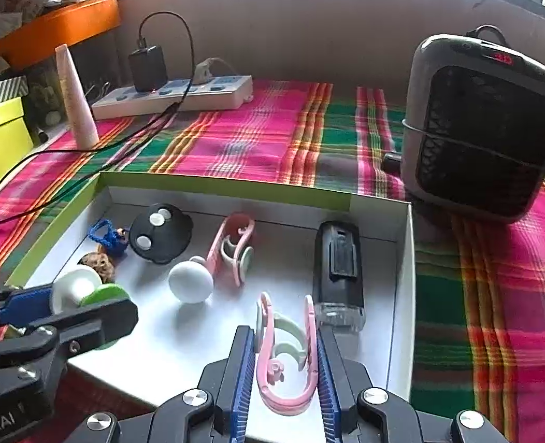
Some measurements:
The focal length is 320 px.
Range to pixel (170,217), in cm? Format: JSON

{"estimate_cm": 21.3}

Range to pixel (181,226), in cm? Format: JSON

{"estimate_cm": 21.1}

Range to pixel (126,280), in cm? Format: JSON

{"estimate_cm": 19.7}

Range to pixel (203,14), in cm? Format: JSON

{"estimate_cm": 49.2}

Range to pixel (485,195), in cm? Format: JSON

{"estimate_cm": 19.5}

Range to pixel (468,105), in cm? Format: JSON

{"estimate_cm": 16.8}

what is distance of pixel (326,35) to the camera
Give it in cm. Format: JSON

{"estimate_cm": 47.0}

